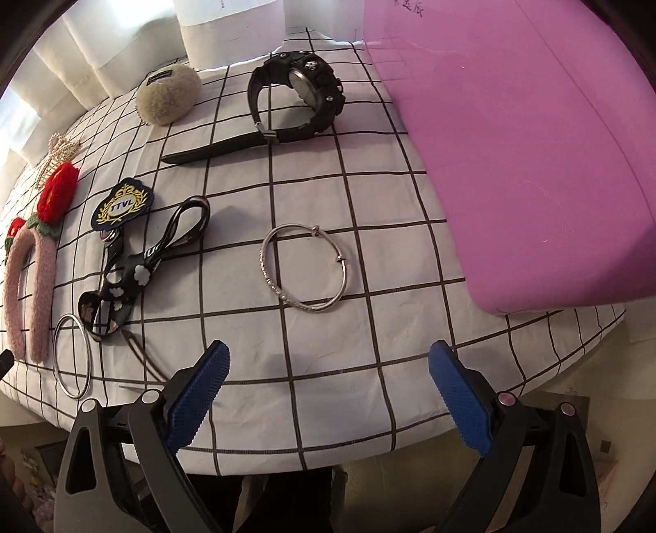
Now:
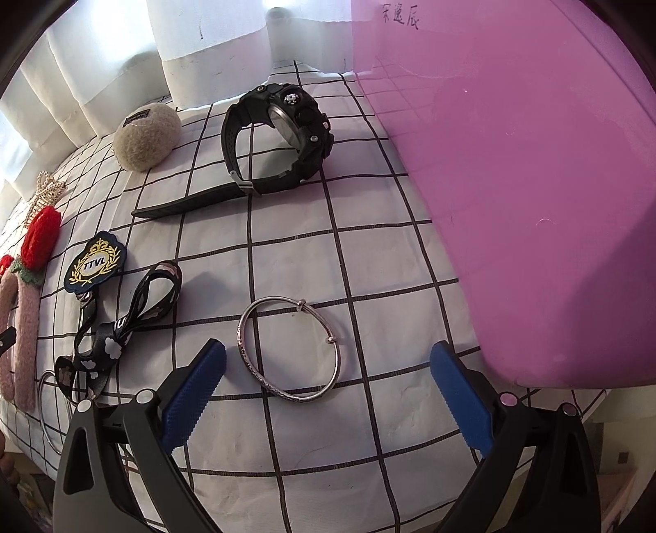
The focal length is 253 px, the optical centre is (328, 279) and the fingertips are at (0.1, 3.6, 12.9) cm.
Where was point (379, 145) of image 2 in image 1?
[383, 107]
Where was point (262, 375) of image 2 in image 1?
[280, 288]
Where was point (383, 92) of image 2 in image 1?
[390, 62]
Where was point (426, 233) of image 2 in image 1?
[421, 181]
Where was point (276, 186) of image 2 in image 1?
[296, 136]
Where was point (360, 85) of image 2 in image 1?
[368, 54]
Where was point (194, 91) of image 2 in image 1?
[212, 54]
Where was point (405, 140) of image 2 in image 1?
[407, 104]
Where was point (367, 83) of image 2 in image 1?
[376, 52]
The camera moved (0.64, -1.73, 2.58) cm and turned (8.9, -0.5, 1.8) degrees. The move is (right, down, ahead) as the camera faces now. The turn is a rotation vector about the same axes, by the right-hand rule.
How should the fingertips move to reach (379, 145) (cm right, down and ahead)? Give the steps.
In image 1: (383, 107)
Lens distortion: too large to triangulate
Estimated depth: about 16.5 cm
Right of the camera: about 3.8 cm
Down from the camera: about -9.8 cm
Offset = (right, down, depth) - fingertips = (3.8, -9.8, 16.5) - (0.1, 3.6, 12.9) = (3.7, -13.4, 3.6) cm
Between the fingers? no
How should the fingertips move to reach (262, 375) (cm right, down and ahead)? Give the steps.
In image 1: (280, 288)
Lens distortion: too large to triangulate
Estimated depth: about 10.8 cm
Right of the camera: about -3.0 cm
Down from the camera: about 4.5 cm
Offset = (right, down, depth) - fingertips = (-3.0, 4.5, 10.8) - (0.1, 3.6, 12.9) = (-3.1, 0.9, -2.1) cm
Between the fingers? maybe
